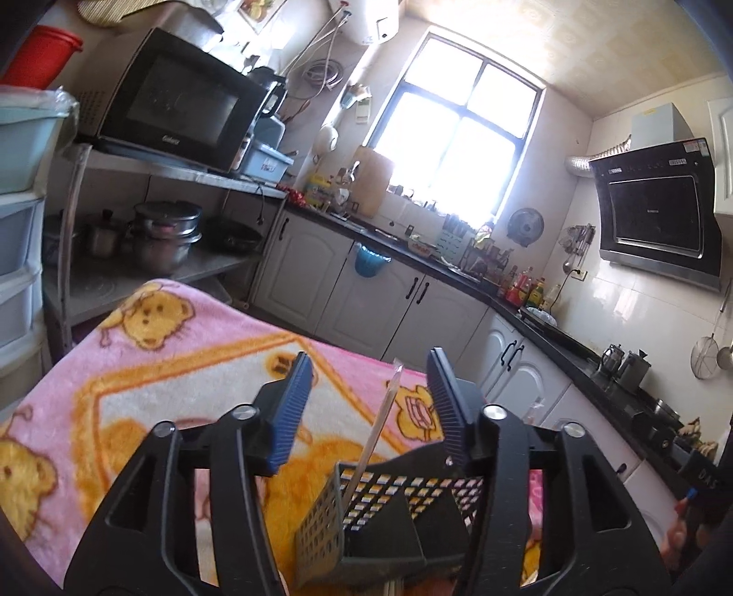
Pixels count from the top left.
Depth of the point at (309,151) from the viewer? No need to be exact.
5 feet
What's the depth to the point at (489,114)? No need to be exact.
6 feet
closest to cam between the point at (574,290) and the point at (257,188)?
The point at (257,188)
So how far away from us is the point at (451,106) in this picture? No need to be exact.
6 feet
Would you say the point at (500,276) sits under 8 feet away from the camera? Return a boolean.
True
